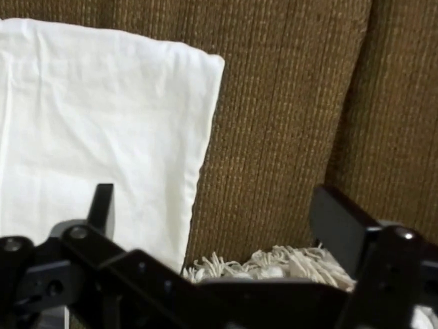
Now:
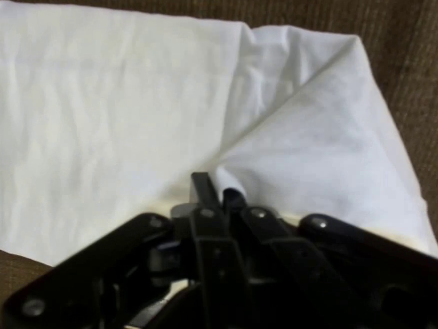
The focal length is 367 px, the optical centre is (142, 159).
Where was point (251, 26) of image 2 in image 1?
[2, 18]
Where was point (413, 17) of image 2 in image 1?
[113, 13]
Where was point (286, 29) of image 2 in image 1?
[26, 21]
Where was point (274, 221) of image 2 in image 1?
on the gripper
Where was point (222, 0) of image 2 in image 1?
out of view
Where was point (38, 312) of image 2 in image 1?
on the gripper
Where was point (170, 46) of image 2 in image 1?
out of view
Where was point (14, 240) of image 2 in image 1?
out of view
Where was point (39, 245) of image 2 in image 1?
out of view
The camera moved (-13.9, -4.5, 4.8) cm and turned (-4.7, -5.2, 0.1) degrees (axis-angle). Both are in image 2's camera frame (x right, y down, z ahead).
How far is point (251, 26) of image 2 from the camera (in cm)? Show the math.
Match in image 1: (2, 18)
Lens distortion: small
Corrected for the turn = (2, 18) rotated by (4.7, 5.2, -0.1) degrees = (35, -13)
Shift in x = 35 - 251 = -216 px
Pixels from centre = 35 - 142 = -107 px
Depth = (focal length × move right - pixels from centre × move ahead) / shift = (367 × (-13.9) - (-107) × 4.8) / (-216) = (-5101.3 - (-513.6)) / (-216) = -4587.7 / (-216) = 21.2 cm
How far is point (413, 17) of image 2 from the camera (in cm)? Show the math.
Match in image 1: (113, 13)
Lens distortion: small
Corrected for the turn = (113, 13) rotated by (4.7, 5.2, -0.1) degrees = (146, -23)
Shift in x = 146 - 413 = -267 px
Pixels from centre = 146 - 142 = 4 px
Depth = (focal length × move right - pixels from centre × move ahead) / shift = (367 × (-13.9) - 4 × 4.8) / (-267) = (-5101.3 - 19.2) / (-267) = -5120.5 / (-267) = 19.2 cm
